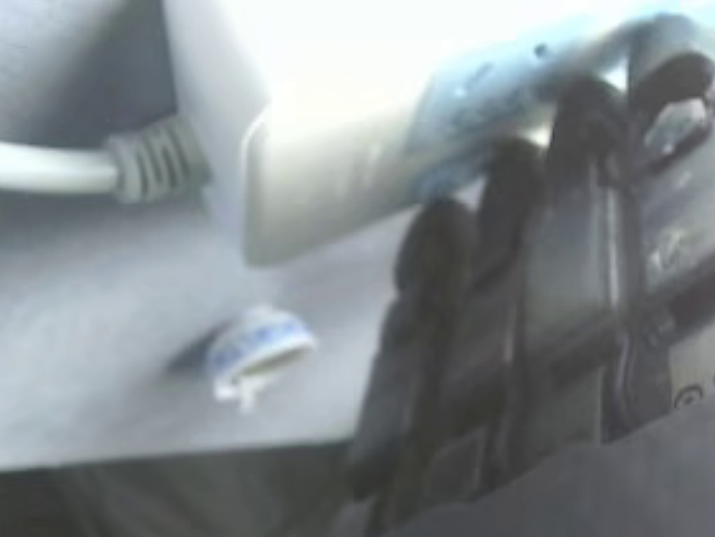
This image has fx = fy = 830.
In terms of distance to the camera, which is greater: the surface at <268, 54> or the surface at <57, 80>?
the surface at <57, 80>
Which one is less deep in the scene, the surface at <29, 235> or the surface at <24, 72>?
the surface at <24, 72>
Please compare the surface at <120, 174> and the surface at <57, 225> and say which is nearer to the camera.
the surface at <120, 174>
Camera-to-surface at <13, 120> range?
about 14.9 cm
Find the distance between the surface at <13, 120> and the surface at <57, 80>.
about 1.1 cm
